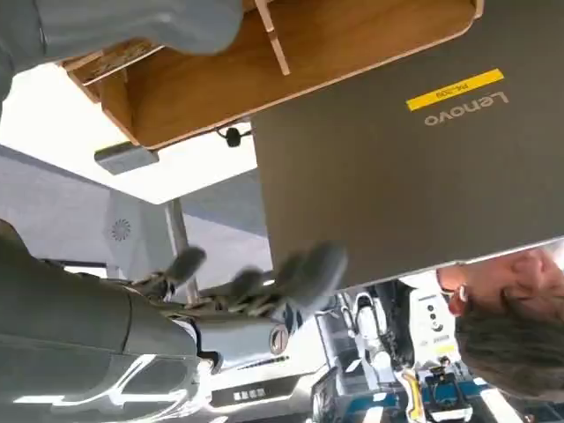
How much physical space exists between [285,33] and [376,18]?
5.0 centimetres

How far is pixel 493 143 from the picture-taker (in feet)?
0.96

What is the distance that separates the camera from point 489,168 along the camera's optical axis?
0.935 feet

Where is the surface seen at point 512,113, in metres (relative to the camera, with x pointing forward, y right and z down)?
(0.300, 0.172, -0.074)

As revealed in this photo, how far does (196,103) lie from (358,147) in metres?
0.16

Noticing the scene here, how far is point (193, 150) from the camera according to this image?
1.752ft

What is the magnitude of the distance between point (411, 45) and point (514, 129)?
14.4cm

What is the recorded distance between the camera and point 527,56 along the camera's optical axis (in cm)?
31.9

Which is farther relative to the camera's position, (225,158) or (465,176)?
(225,158)

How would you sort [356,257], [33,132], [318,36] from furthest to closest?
[33,132]
[356,257]
[318,36]

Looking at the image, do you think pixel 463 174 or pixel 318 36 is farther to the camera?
pixel 463 174

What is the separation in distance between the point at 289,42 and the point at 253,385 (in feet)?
22.47

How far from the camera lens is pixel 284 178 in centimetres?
34.0

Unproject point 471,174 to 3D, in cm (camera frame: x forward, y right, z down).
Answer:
(28.7, 13.6, -2.7)

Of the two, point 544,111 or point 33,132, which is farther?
point 33,132

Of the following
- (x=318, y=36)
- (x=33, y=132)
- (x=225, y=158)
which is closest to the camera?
(x=318, y=36)

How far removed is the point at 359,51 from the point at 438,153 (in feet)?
0.44

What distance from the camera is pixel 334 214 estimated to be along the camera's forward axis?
0.31m

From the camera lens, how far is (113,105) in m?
0.21

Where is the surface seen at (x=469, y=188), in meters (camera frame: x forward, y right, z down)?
(0.283, 0.133, -0.017)

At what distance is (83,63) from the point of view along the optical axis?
0.18m

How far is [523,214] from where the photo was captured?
26.2cm

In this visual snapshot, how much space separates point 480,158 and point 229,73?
0.19 m
